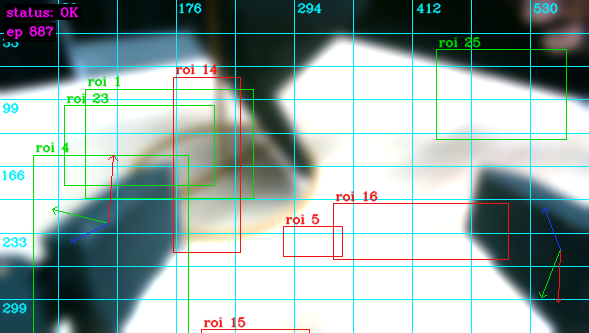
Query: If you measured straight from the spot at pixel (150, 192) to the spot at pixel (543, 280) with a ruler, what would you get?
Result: approximately 9.3 cm
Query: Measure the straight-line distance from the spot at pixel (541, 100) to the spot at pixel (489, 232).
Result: approximately 48.1 cm
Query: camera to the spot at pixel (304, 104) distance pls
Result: approximately 38.8 cm
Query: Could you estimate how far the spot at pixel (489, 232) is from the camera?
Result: approximately 8.3 cm
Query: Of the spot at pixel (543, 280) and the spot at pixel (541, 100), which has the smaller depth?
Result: the spot at pixel (543, 280)
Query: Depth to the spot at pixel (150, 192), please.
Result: approximately 7.2 cm
